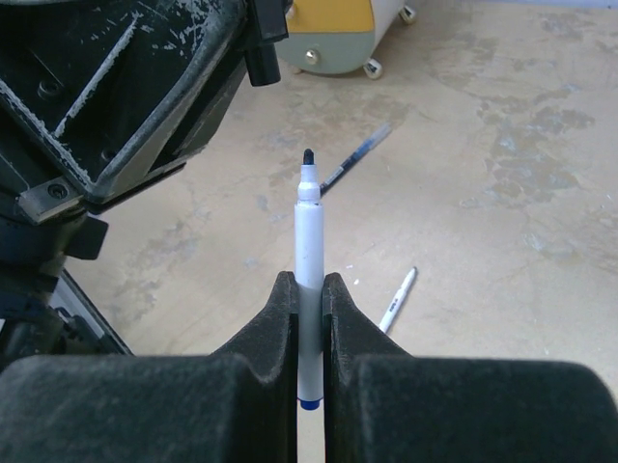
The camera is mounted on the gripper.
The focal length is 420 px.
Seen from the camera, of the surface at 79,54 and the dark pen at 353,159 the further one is the dark pen at 353,159.
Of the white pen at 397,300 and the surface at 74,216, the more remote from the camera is the white pen at 397,300.
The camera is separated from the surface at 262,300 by 49.6cm.
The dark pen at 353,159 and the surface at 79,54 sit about 44.2cm from each other.
